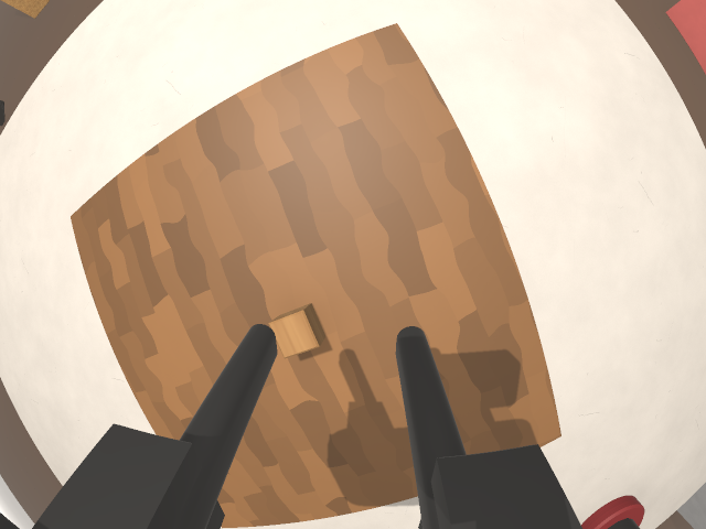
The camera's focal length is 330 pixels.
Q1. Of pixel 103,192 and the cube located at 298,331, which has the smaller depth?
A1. That's the cube located at 298,331.

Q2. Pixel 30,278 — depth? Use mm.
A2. Roughly 247 mm.

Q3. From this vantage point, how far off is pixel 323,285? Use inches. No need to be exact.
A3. 8 in from the camera.

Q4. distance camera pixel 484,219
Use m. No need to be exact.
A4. Depth: 0.20 m.

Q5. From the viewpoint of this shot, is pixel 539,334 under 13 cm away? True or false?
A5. false

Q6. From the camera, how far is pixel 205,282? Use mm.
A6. It's roughly 223 mm from the lens.

